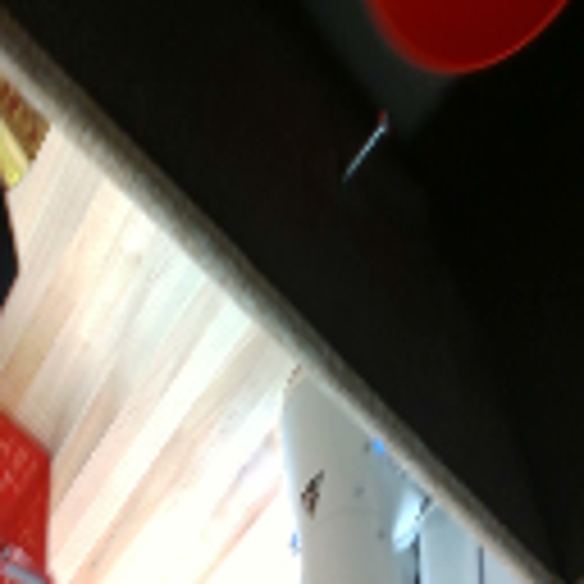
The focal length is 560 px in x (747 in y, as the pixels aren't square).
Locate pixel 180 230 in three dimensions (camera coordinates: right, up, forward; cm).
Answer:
(-2.9, 1.2, 14.7)

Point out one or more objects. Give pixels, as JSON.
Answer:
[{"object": "orange-red bowl", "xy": [467, 29]}]

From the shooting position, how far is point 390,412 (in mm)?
181

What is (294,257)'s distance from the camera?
0.181 m

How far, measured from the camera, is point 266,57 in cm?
24.2

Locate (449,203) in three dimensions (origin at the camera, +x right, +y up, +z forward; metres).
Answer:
(0.094, 0.039, 0.339)

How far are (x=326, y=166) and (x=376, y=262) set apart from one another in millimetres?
37

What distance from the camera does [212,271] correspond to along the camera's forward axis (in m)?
0.152

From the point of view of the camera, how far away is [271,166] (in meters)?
0.199

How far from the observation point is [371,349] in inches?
7.55

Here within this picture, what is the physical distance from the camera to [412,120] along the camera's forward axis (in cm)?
32.8

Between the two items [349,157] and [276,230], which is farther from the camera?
[349,157]

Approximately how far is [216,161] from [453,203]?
0.674 ft

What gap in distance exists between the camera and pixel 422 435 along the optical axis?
0.621 feet

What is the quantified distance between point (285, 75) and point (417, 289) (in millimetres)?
91

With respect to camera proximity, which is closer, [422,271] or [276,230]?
[276,230]
